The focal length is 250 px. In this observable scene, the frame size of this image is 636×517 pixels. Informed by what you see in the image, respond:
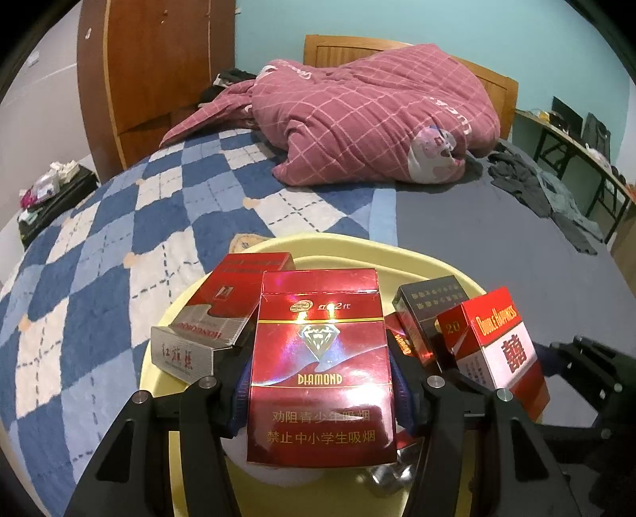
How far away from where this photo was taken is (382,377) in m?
0.090

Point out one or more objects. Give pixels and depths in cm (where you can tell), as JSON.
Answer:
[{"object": "shiny red Diamond cigarette pack", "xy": [322, 358], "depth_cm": 9.7}, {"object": "wooden wardrobe", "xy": [151, 71]}, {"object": "bunched pink quilt", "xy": [369, 123], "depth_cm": 30.3}, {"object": "black pack", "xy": [433, 306], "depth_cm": 17.1}, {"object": "blue checked blanket", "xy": [99, 259]}, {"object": "yellow basin", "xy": [357, 247], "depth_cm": 22.8}]

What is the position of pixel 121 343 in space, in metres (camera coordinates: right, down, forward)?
(-0.187, 0.063, 0.169)

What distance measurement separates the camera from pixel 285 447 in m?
0.076

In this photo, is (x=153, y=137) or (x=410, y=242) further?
(x=153, y=137)

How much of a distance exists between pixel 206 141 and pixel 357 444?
0.713 m

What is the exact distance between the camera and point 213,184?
0.377 meters

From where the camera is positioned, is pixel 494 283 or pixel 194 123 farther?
pixel 194 123

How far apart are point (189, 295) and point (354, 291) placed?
0.404ft

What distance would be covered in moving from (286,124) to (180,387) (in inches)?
14.41

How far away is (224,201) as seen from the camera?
33.8 cm

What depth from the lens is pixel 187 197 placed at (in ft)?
1.135

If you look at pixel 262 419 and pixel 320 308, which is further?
pixel 320 308

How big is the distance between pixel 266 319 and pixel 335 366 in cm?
3.7

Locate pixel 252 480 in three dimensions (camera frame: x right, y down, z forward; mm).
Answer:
(-45, 127, 112)

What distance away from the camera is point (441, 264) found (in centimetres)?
21.9

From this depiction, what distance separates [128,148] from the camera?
0.837 m

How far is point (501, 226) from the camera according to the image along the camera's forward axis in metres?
0.366
